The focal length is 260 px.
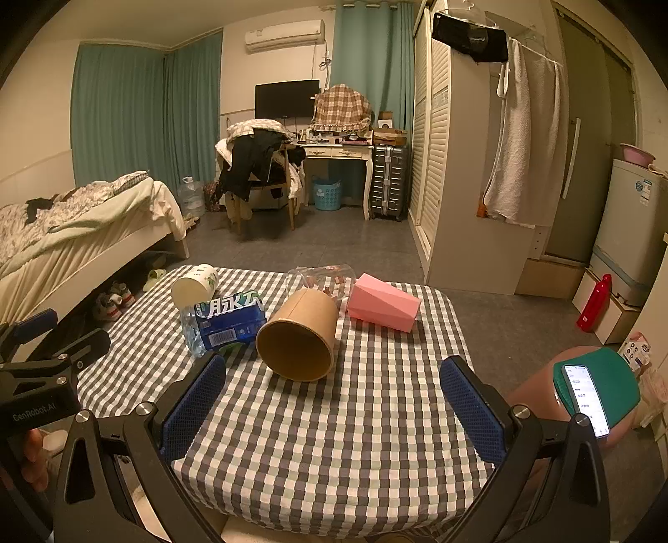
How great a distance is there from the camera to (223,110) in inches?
95.59

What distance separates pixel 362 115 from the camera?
7.069ft

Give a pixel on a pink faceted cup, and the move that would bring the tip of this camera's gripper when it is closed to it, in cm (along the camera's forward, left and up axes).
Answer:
[382,302], offset (21.9, -6.6, 0.7)

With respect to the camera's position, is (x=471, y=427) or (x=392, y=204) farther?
(x=392, y=204)

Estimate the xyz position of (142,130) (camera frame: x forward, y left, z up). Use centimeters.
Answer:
(217.4, 244.5, 191.8)

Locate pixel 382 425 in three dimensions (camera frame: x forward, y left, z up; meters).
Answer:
(0.236, -0.050, -0.151)

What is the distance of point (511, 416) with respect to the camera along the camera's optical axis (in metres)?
0.06

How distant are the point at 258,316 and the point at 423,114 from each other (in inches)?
83.31

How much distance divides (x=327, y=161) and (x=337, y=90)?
0.80 meters

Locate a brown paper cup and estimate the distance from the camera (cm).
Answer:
(299, 336), 33.6 cm

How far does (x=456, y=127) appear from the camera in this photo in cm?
93.7

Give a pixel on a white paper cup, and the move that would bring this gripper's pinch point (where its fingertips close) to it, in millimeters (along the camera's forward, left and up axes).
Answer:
[194,285], offset (223, 213, 29)

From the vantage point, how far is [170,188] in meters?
2.94

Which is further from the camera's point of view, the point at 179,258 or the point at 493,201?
the point at 179,258

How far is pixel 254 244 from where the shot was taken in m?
1.88

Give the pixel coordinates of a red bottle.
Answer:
(595,302)

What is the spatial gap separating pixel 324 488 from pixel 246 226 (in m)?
2.29

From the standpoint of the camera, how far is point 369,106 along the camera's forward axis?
2.15 m

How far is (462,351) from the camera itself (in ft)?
1.06

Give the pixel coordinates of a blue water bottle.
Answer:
(223, 324)

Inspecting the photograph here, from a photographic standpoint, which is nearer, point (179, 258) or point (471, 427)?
point (471, 427)

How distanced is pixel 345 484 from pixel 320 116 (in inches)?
107.08

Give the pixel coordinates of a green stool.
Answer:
[616,379]
